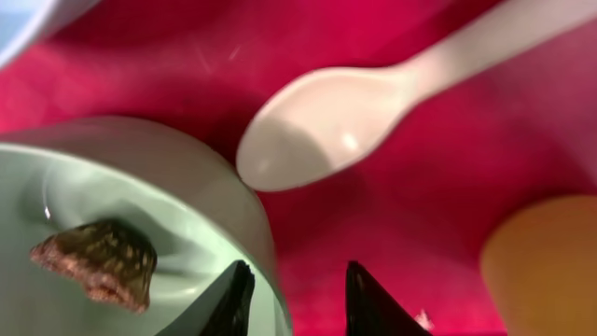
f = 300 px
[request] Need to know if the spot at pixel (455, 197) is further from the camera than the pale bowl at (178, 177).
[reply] yep
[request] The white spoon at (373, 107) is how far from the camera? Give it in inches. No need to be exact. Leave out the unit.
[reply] 3
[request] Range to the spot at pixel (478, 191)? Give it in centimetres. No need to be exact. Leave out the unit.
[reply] 12
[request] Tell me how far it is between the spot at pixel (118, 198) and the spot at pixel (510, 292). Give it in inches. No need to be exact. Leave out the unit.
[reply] 6
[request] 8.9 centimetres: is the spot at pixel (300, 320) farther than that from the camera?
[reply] yep
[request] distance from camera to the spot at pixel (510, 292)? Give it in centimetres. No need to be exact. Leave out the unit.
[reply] 10
